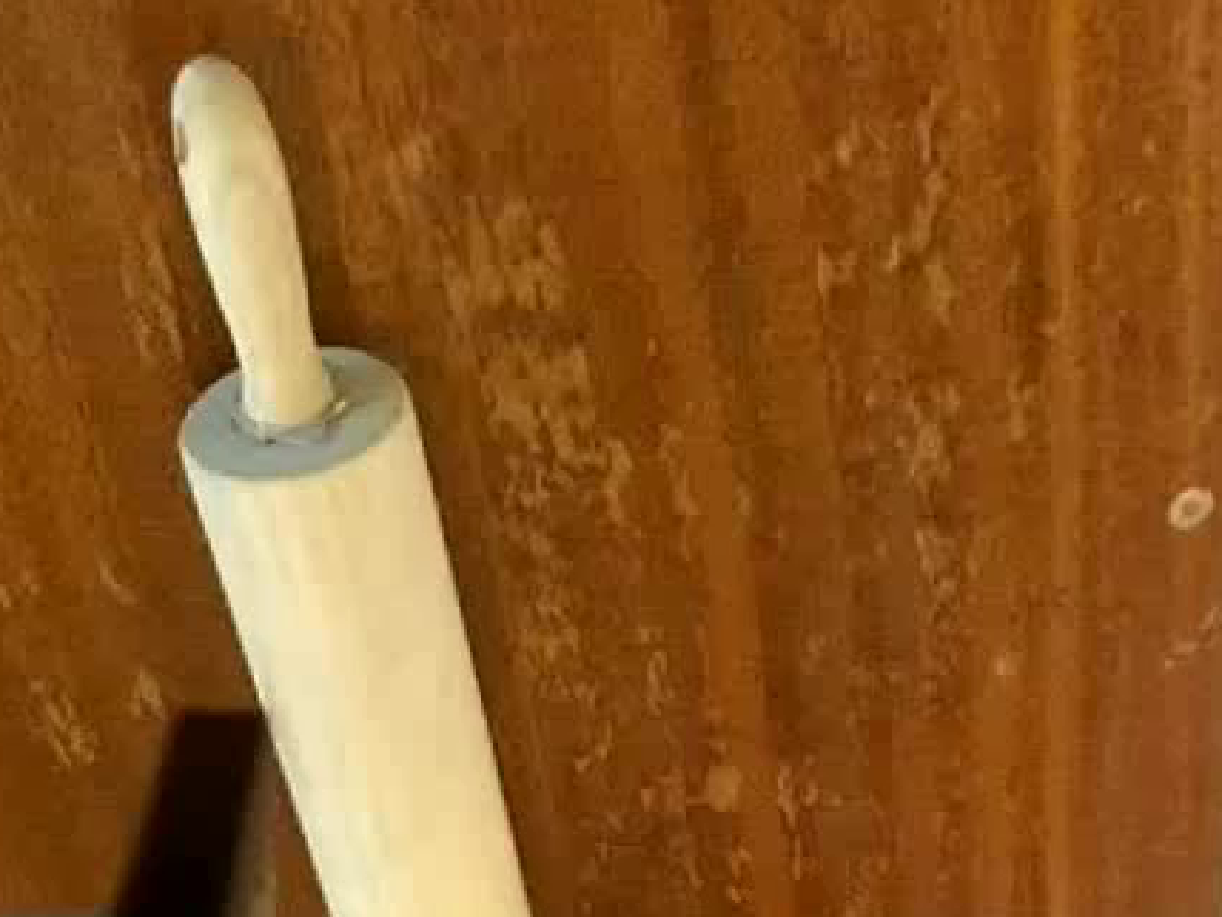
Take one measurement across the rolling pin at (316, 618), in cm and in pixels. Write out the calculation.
Physical size ≈ 5.7 cm
Endpoints: (238, 640), (455, 580)
Apparent size = sqrt((455 - 238)^2 + (640 - 580)^2) = 225 px
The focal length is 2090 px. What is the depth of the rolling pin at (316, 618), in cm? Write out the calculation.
Distance from the camera = focal length * physical size / apparent size = 2090 * 5.7 / 225 = 52.9 cm
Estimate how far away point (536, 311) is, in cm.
54.2
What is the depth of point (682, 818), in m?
0.668
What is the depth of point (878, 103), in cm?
53.4
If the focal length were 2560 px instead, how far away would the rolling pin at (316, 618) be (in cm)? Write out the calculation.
Distance from the camera = focal length * physical size / apparent size = 2560 * 5.7 / 225 = 64.9 cm
